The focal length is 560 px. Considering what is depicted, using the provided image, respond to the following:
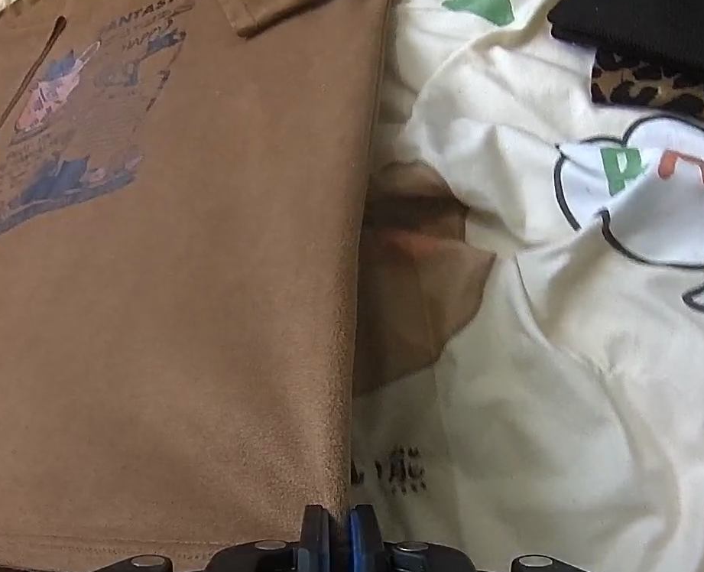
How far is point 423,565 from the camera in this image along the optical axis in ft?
0.331

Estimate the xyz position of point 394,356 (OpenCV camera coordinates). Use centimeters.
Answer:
(2.3, 3.8, 31.2)

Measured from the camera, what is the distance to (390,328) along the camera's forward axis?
317 millimetres

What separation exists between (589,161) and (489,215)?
66mm

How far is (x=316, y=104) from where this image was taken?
1.211 ft

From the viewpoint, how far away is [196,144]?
378 millimetres

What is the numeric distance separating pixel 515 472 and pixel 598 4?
291mm

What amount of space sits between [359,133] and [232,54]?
0.178m

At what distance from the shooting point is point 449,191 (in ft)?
1.034

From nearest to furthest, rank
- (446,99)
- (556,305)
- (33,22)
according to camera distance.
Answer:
1. (556,305)
2. (446,99)
3. (33,22)

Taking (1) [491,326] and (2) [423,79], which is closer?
(1) [491,326]

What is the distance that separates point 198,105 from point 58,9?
0.424 metres

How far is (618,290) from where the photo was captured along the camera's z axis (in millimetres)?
278

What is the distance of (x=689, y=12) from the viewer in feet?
0.916

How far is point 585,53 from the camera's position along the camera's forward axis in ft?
1.129

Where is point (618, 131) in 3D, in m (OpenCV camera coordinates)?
(0.156, -0.099, 0.312)

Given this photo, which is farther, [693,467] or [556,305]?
[556,305]

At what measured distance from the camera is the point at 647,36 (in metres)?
0.295

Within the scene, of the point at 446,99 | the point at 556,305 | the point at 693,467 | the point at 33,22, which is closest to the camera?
the point at 693,467

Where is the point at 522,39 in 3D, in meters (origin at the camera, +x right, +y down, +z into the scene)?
(0.114, -0.174, 0.362)

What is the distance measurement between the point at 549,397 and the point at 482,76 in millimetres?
211

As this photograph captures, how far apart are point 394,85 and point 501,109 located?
0.079 metres
